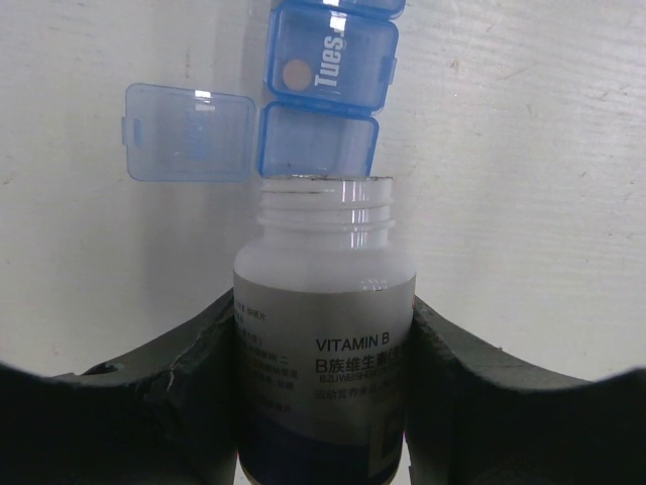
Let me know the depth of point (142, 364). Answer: 7.5 cm
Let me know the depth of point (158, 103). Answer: 11.3 cm
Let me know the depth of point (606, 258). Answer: 18.4 cm
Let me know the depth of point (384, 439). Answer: 10.2 cm
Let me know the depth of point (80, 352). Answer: 18.5 cm
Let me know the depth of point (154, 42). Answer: 13.6 cm
